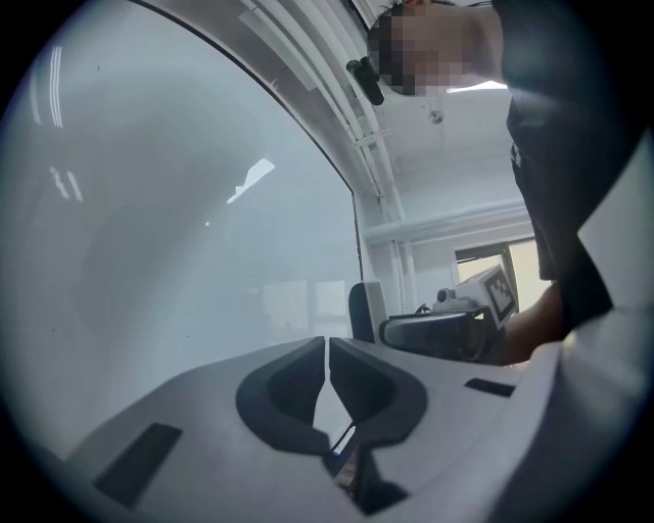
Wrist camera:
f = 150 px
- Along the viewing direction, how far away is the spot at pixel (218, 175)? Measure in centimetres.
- 16.2 cm
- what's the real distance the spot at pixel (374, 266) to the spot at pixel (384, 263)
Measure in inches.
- 6.3 in
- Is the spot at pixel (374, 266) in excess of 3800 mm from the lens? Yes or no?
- no
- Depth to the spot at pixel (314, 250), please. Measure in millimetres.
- 335 mm
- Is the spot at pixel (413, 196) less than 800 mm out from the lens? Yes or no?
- no
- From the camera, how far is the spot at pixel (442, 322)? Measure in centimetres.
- 12.7 cm
